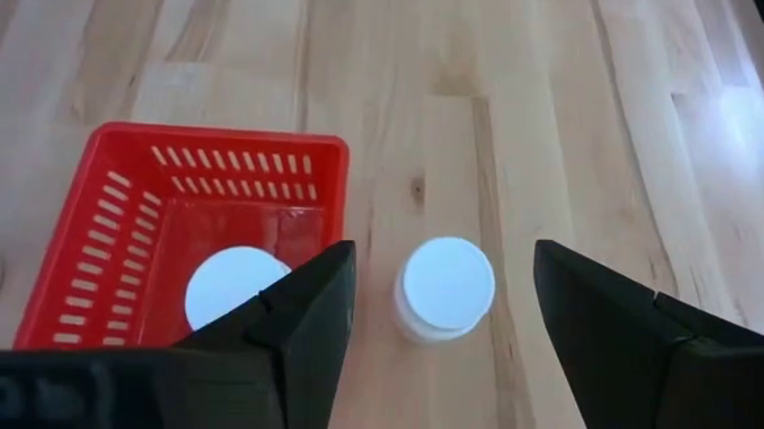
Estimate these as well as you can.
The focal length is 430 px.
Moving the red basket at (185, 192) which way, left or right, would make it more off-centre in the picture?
Left.
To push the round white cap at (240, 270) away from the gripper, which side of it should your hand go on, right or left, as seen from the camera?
Right.
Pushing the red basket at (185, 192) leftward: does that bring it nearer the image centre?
No.
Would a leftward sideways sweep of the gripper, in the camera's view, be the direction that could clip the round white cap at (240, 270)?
Yes.
